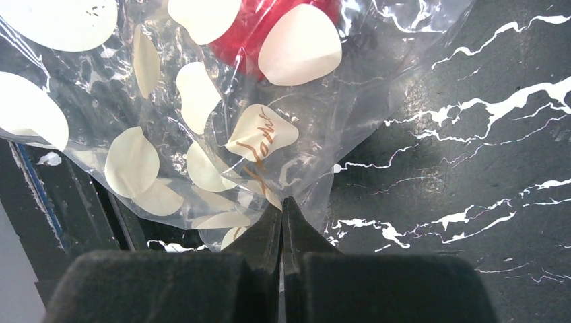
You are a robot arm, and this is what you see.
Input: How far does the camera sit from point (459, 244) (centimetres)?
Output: Around 18.5 centimetres.
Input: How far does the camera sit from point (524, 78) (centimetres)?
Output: Around 15.5 centimetres.
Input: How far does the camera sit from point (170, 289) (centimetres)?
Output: Around 3.1 centimetres.
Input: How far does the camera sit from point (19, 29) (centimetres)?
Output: Around 8.8 centimetres.
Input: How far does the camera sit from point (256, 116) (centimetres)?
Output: Around 10.7 centimetres.
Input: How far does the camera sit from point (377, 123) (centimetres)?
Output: Around 18.0 centimetres.
